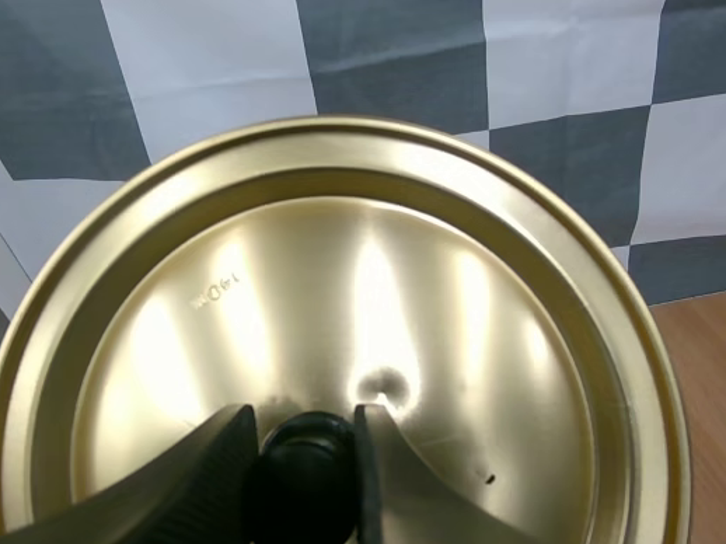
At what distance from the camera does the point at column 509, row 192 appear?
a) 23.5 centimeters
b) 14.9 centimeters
b) 14.9 centimeters
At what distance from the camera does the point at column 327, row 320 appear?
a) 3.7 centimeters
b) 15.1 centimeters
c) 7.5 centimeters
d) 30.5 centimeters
b) 15.1 centimeters
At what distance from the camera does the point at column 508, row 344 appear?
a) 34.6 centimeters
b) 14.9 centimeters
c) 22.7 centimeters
b) 14.9 centimeters
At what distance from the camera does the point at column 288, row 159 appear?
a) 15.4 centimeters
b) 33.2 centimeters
a) 15.4 centimeters
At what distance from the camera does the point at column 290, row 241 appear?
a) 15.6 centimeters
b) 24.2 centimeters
a) 15.6 centimeters
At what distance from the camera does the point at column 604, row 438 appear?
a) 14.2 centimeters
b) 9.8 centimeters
a) 14.2 centimeters
